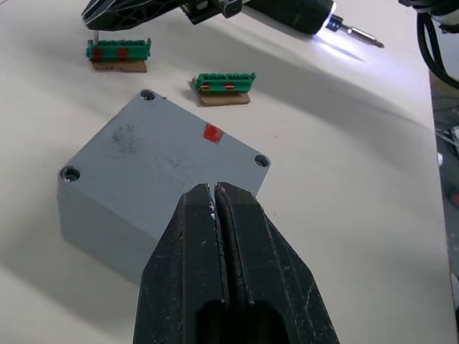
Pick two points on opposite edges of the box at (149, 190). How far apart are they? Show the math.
True size ≈ 8.3 cm
Edge pixels: (88, 252), (214, 126)
Size in the image = sqrt((214 - 88)^2 + (252 - 126)^2) = 178 px
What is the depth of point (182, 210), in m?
0.077
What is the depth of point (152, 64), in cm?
25.2
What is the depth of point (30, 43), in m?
0.241
